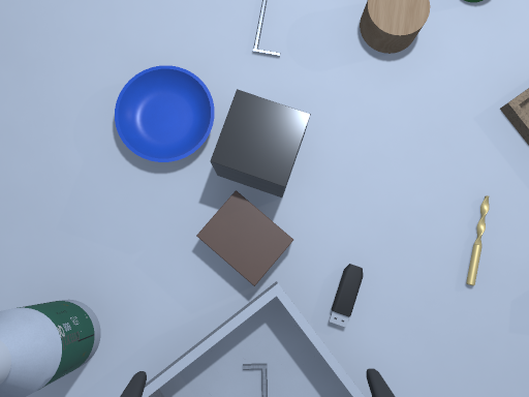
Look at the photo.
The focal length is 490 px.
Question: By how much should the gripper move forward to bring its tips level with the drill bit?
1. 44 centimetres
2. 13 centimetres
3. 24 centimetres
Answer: 3

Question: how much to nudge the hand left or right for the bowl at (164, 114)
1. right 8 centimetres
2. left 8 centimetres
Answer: 2

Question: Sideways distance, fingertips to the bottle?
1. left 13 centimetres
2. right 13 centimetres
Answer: 1

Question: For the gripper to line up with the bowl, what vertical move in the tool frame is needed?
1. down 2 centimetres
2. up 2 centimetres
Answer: 2

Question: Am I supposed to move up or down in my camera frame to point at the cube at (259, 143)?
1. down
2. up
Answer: 2

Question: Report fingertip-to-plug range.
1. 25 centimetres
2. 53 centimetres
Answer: 1

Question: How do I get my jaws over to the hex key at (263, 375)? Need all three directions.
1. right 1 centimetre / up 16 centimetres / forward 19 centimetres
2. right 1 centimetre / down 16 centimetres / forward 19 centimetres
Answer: 2

